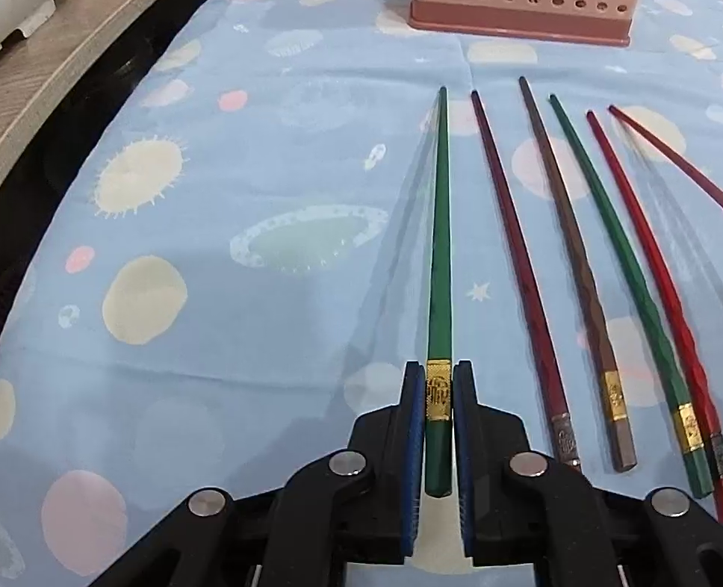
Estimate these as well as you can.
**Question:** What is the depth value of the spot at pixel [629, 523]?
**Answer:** 2.4 inches

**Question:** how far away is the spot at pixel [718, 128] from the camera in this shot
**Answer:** 9.1 inches

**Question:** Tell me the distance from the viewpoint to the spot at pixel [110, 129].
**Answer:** 11.1 inches

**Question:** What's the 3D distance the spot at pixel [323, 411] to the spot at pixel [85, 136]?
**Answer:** 20.3 inches

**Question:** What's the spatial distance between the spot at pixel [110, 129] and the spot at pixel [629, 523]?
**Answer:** 13.9 inches

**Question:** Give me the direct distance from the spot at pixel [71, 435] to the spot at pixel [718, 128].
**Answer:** 16.6 inches

